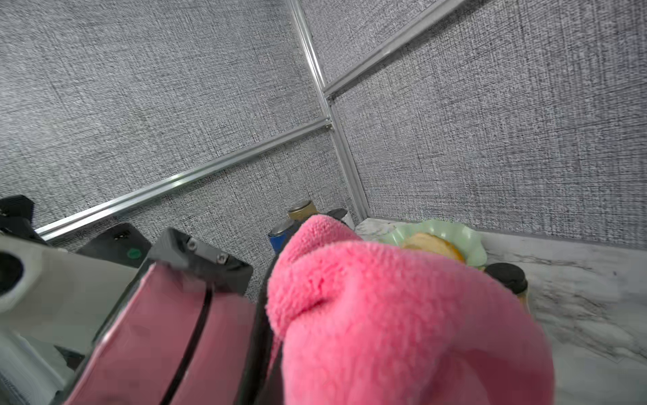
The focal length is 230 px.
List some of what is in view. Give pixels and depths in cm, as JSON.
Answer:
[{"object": "walls", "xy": [139, 87], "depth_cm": 55.7}]

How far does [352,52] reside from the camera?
2.253ft

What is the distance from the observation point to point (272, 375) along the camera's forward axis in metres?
0.061

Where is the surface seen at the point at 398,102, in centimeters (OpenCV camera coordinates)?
(21.1, -26.4, 64.6)

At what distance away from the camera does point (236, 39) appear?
0.672m

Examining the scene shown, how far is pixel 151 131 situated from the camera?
1.884ft

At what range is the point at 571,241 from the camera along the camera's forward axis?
1.425ft

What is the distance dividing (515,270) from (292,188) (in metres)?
0.607

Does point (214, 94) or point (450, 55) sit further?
point (214, 94)

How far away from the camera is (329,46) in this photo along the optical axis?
0.751m

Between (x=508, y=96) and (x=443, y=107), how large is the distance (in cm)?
12.8

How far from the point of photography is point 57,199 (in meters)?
0.490

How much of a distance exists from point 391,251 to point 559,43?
21.07 inches

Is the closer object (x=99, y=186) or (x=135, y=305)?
(x=135, y=305)

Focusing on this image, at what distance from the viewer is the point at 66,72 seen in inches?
19.27

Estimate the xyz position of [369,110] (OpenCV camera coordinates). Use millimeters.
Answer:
(147, -280, 743)

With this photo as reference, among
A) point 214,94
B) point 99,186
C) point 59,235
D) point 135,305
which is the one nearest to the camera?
point 135,305

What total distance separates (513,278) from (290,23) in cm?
87.1
